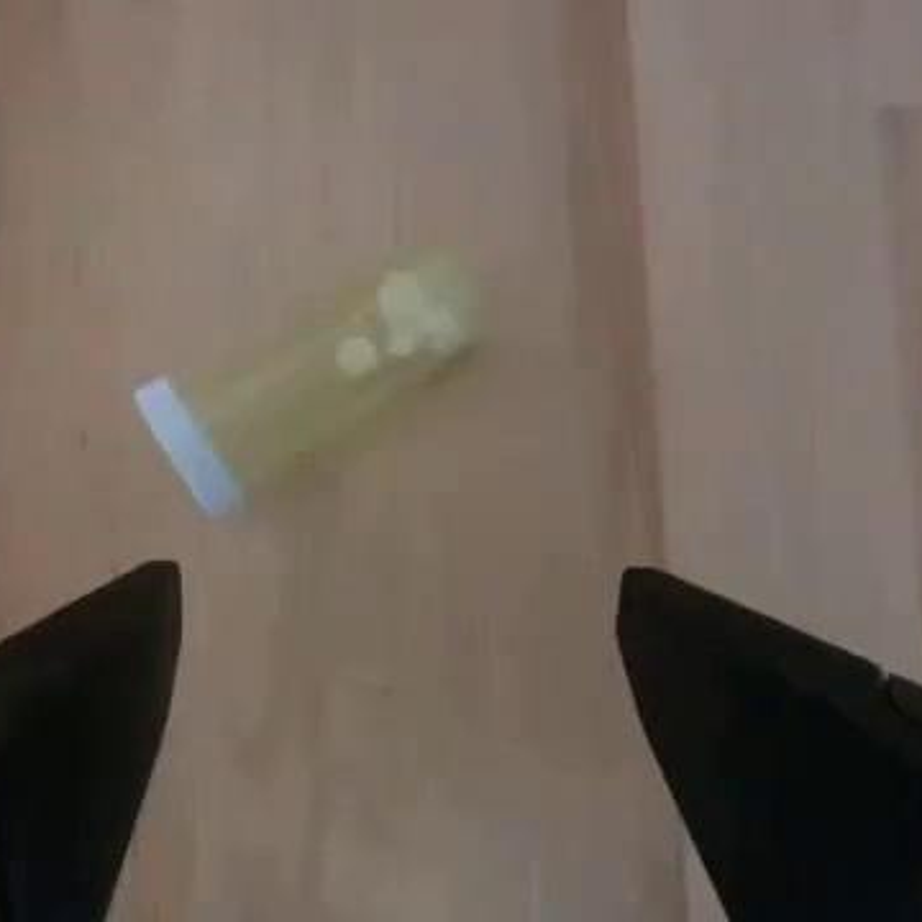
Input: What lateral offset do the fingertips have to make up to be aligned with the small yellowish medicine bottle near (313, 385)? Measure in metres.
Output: I need to move sideways to line up with the small yellowish medicine bottle near (313, 385), and the move is 0.016 m to the left.
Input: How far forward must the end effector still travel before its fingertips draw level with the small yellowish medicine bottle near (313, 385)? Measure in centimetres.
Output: Only counting the approach direction, the small yellowish medicine bottle near (313, 385) is forward of the fingertip plane by 6.4 cm.
